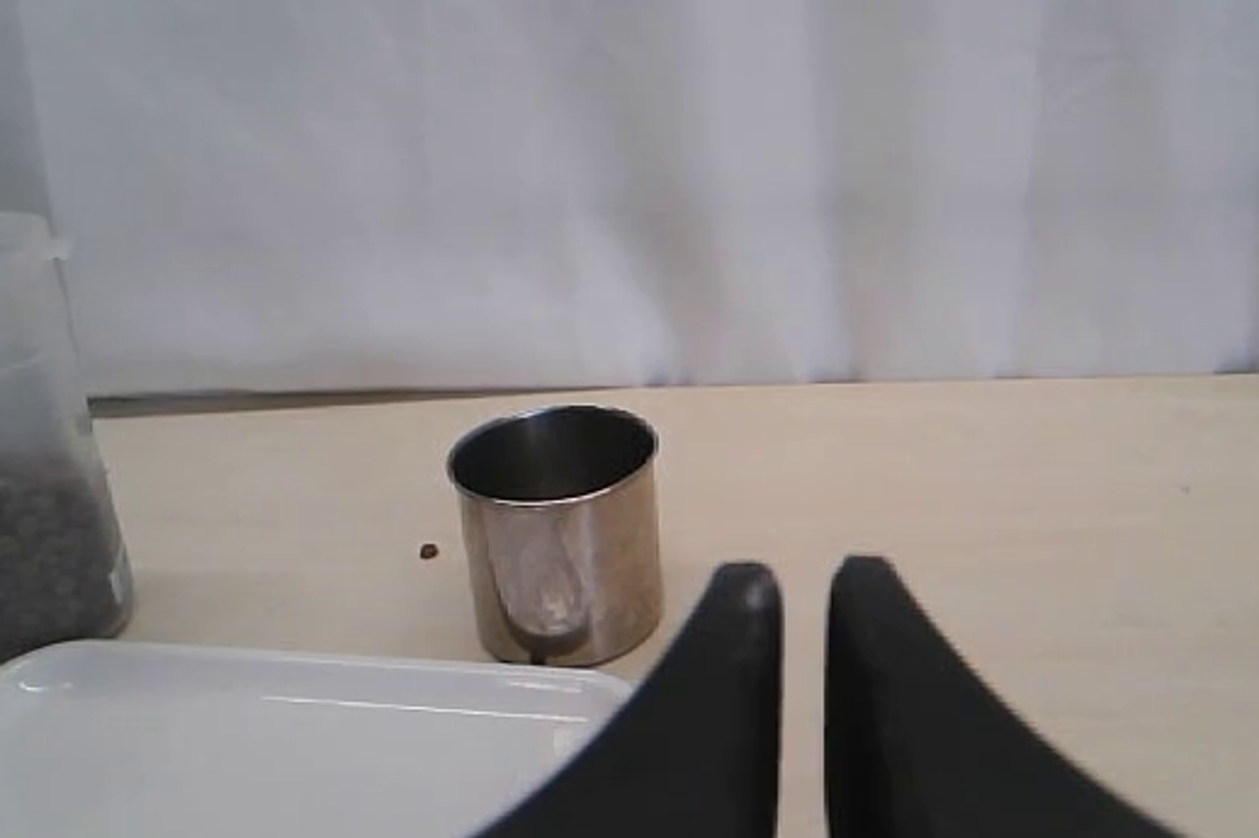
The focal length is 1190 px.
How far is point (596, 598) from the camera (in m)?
0.48
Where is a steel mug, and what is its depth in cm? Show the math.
Position in the image: (557, 482)
Edges: (465, 538), (657, 532)
Size in pixels = √((657 − 465)² + (538 − 532)²) = 192 px
Physical size ≈ 7.7 cm
Distance = focal length × physical size ÷ size in pixels = 1190 × 7.7 ÷ 192 = 47.7 cm
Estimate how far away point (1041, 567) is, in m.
0.55
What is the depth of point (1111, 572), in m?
0.54
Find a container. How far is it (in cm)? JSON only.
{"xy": [61, 586], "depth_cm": 49.5}
